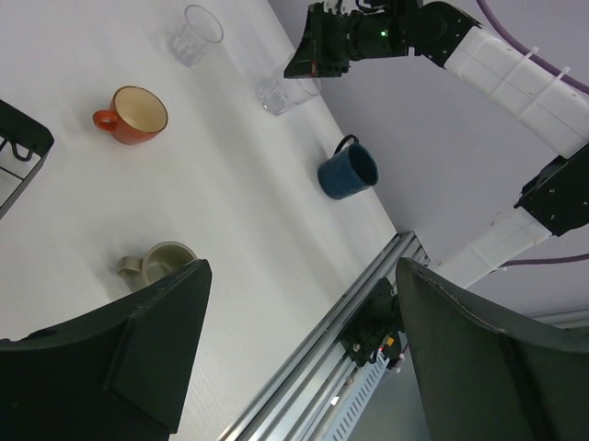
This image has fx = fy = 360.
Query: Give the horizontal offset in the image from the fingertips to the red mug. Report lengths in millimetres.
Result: left by 197
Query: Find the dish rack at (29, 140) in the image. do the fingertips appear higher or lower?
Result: lower
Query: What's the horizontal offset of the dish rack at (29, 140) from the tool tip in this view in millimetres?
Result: left by 264
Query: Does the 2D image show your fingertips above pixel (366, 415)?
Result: yes
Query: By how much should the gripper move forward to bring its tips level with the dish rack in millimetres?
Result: 198
